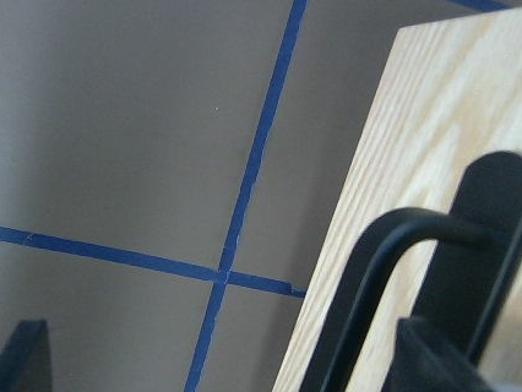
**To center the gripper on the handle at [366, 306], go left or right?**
right

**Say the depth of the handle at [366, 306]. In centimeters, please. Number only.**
14.5

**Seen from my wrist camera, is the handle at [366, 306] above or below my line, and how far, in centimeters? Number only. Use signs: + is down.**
-1.3

